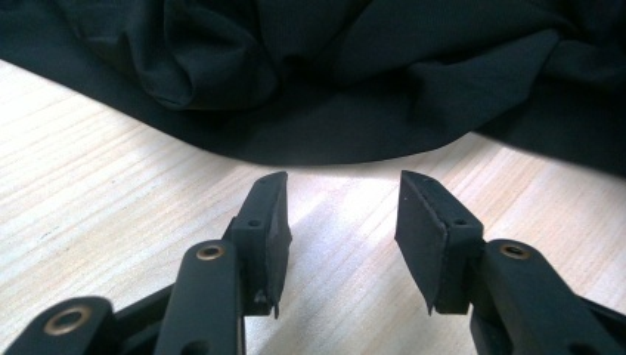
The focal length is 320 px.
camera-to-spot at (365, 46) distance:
13 centimetres
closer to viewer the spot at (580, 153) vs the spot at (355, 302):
the spot at (355, 302)
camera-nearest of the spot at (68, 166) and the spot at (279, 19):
the spot at (279, 19)
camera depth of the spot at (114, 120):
15 centimetres
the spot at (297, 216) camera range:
13 centimetres
